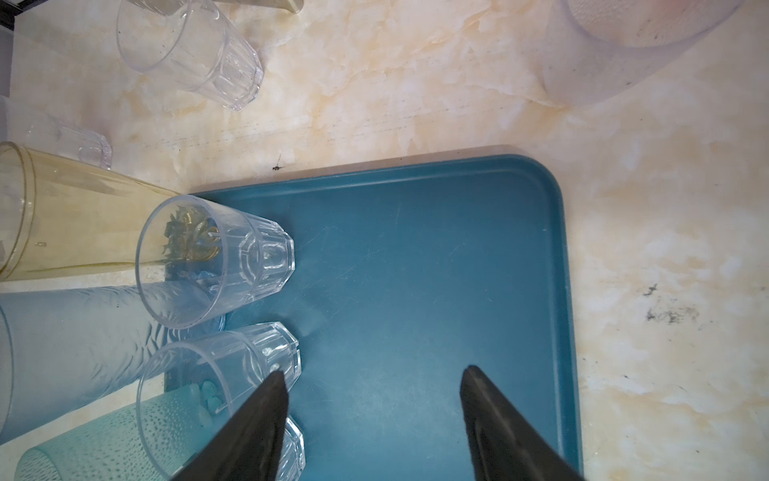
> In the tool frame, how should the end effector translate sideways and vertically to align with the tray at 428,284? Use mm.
Right 43 millimeters, down 47 millimeters
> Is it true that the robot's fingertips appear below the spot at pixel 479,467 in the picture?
No
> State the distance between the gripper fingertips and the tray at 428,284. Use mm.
135 millimeters
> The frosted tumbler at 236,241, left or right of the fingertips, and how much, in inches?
Left 3.9 inches
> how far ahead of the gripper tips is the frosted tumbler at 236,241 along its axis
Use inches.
4.1 inches
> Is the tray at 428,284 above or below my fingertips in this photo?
Above
